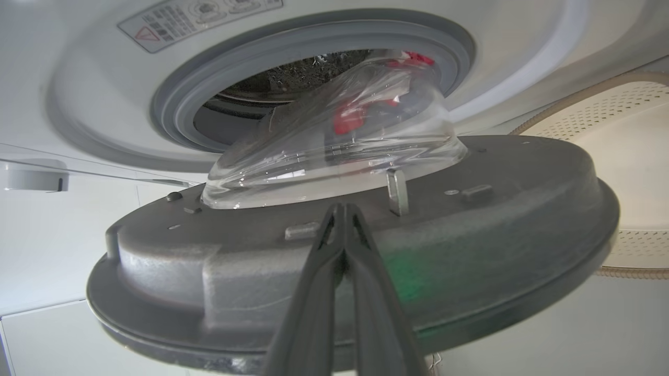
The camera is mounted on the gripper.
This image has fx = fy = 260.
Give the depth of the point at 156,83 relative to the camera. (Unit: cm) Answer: 16.1 cm
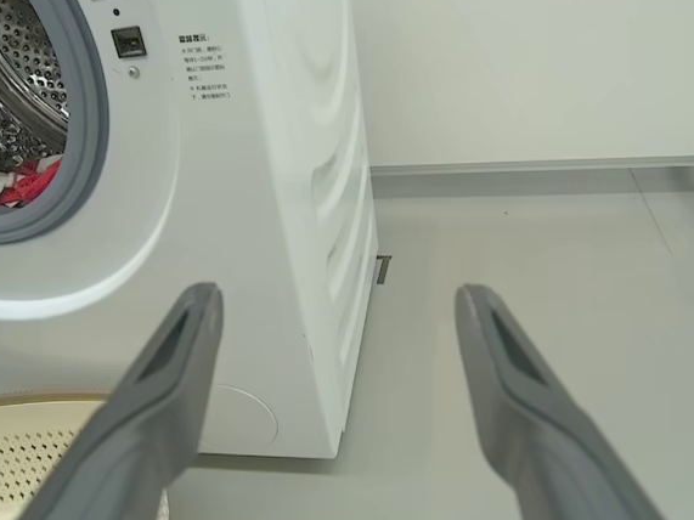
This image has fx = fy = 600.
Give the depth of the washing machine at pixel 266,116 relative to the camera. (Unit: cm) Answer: 40.9 cm
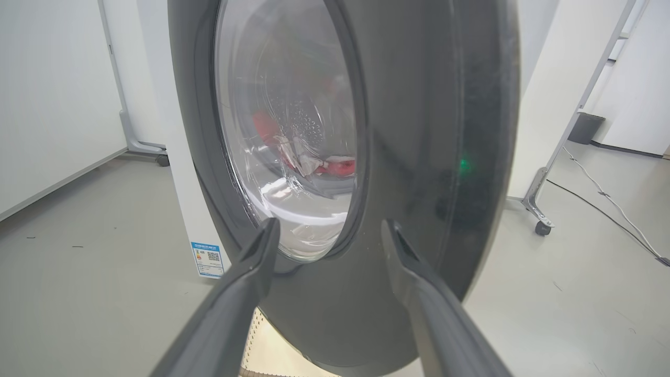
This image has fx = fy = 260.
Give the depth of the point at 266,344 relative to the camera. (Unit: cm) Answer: 46.0 cm
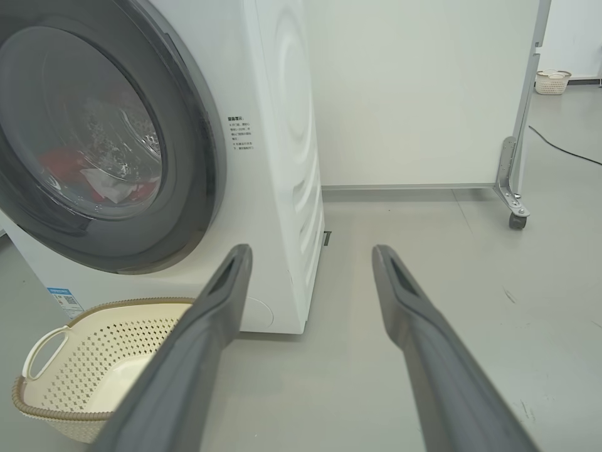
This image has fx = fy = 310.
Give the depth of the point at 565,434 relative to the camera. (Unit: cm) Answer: 38.5 cm
